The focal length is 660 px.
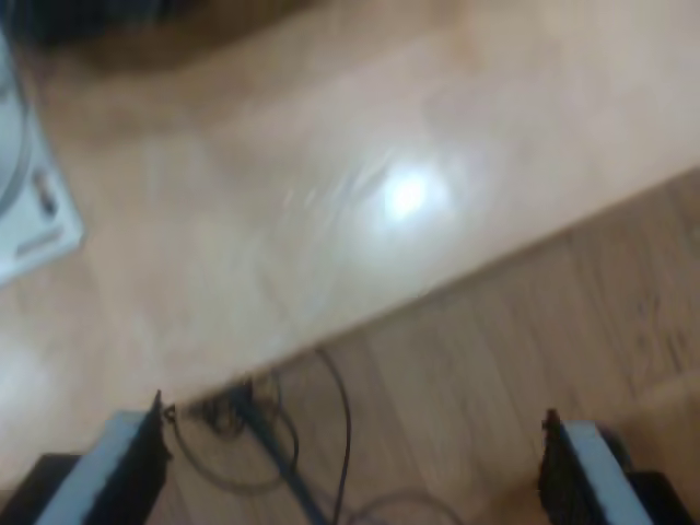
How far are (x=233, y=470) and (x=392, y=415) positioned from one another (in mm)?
313

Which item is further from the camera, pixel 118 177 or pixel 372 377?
pixel 372 377

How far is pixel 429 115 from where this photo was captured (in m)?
0.414

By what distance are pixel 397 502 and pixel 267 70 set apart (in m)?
1.030

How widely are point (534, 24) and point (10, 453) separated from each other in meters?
0.418

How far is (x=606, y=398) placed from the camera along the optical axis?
1.271 metres

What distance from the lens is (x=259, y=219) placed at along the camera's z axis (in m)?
0.419

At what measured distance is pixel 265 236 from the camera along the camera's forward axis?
0.419m

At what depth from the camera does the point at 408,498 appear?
1.262m

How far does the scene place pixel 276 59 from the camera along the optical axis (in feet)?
1.364

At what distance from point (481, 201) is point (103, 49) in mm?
252

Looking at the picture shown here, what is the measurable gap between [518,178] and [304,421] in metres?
0.935

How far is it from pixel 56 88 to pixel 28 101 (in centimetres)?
1.8

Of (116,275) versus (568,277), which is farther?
(568,277)

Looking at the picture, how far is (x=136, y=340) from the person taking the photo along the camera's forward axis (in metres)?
0.418

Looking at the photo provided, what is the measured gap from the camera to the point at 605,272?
1.273 meters

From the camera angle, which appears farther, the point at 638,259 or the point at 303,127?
the point at 638,259

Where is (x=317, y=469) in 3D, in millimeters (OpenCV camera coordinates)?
(-76, 394, 1256)

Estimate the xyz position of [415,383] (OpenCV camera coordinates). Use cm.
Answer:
(10.8, 23.4, 126.3)

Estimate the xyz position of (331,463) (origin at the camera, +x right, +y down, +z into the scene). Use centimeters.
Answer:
(-4.9, 38.2, 125.7)

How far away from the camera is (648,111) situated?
1.366 ft
